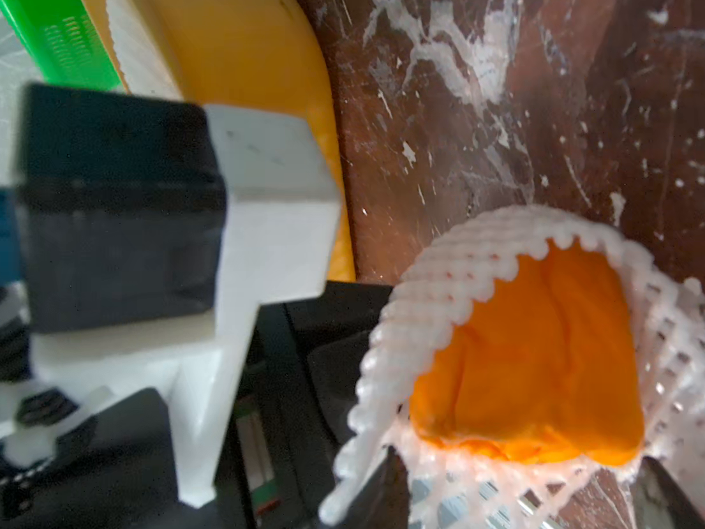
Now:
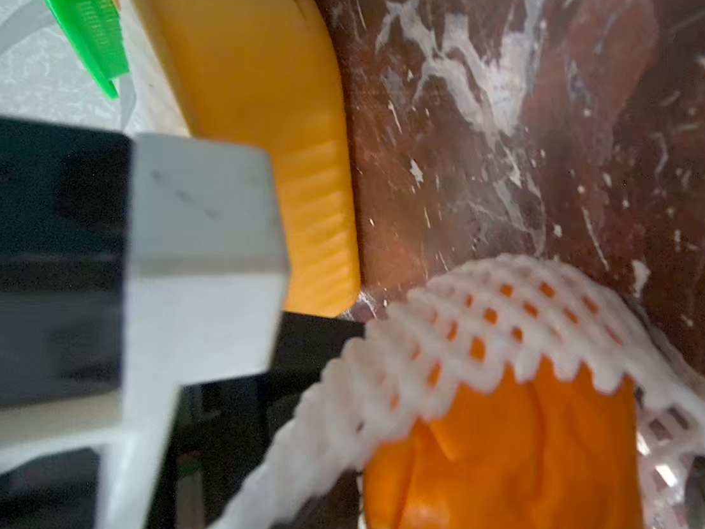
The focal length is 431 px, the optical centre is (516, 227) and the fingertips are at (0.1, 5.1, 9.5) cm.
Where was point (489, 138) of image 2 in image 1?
[477, 108]
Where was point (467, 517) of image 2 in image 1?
[512, 389]
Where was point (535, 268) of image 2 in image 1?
[529, 213]
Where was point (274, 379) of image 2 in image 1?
[309, 334]
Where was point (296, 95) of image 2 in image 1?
[290, 92]
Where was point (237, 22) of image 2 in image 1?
[232, 25]
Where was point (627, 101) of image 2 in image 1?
[595, 57]
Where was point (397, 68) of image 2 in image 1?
[385, 58]
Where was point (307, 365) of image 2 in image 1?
[342, 318]
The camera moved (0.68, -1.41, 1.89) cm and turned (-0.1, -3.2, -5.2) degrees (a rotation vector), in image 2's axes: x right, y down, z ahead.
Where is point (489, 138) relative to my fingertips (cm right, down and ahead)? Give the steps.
Same point in image 1: (477, 108)
Lens distortion: small, but non-square pixels can throw off triangulation
Depth ~ 13.2 cm
Right of the camera ~ -0.8 cm
Down from the camera ~ -2.5 cm
From the fingertips = (right, down, depth) - fingertips = (-0.8, -2.5, 13.2) - (0.1, 5.1, 9.5) = (-0.9, -7.6, 3.7) cm
Would the fingertips close on that exact spot? no
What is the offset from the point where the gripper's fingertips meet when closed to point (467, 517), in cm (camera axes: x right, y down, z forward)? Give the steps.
Same point in image 1: (512, 389)
Lens distortion: small
With the camera's turn undone = (512, 389) rotated by (0.1, 3.2, 5.2) degrees = (521, 388)
Disparity in y = 388 - 517 = -129 px
Pixels from centre = 388 - 227 = 161 px
Depth = (focal length * move down - pixels from centre * move ahead) / disparity = (431 * (-1.41) - 161 * 1.89) / (-129) = (-607.71 - 304.29) / (-129) = -912 / (-129) = 7.1 cm
Right of the camera ~ -0.8 cm
Down from the camera ~ 4.4 cm
From the fingertips = (right, down, depth) - fingertips = (-0.8, 4.4, 7.1) - (0.1, 5.1, 9.5) = (-0.9, -0.7, -2.4) cm
Would the fingertips close on that exact spot? maybe
